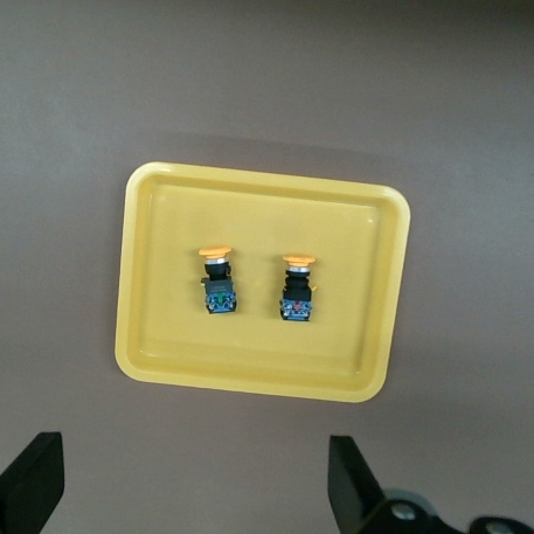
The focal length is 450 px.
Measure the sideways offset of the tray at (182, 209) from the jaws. 1.7 inches to the left
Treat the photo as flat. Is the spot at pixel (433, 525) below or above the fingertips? below
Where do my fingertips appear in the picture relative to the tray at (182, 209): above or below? below
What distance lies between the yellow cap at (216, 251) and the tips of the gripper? 15.3 inches
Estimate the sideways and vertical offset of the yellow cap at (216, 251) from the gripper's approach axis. 0.1 inches to the left and 2.0 inches up
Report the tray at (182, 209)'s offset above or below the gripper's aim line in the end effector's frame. 4.0 inches up
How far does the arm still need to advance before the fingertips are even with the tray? 16.0 inches
